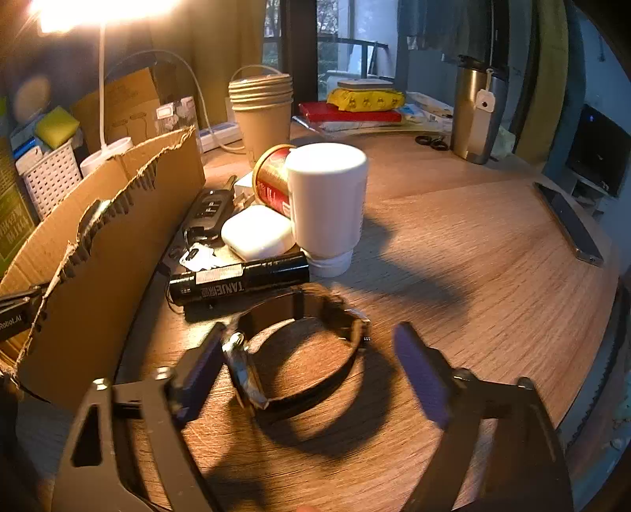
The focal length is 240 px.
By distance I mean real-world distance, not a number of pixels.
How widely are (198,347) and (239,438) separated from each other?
0.052 m

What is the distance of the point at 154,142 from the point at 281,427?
287mm

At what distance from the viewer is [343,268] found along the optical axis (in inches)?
6.09

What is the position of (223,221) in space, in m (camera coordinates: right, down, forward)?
(-0.073, -0.029, 0.189)

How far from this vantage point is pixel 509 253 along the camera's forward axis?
164mm

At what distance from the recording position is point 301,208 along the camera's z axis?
121 mm

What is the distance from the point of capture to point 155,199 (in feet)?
0.489

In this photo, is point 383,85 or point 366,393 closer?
point 366,393

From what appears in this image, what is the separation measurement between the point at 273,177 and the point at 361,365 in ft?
0.450

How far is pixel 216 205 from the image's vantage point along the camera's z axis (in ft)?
0.641

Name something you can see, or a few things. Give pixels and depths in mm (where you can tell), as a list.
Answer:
- red can [272,181]: 169 mm
- car key [207,213]: 188 mm
- upturned white bottle [327,205]: 115 mm
- box wall [99,244]
- steel tumbler [477,118]: 239 mm
- black wristwatch [331,311]: 120 mm

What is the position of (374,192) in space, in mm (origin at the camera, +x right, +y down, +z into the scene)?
(63, -64, 231)

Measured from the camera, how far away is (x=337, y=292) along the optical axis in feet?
0.484

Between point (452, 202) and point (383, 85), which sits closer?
point (452, 202)

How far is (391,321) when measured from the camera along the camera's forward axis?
13.1 centimetres

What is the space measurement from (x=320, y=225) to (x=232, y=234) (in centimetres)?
7.2

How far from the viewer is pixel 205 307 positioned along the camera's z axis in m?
0.141

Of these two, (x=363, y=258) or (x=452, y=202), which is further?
(x=452, y=202)
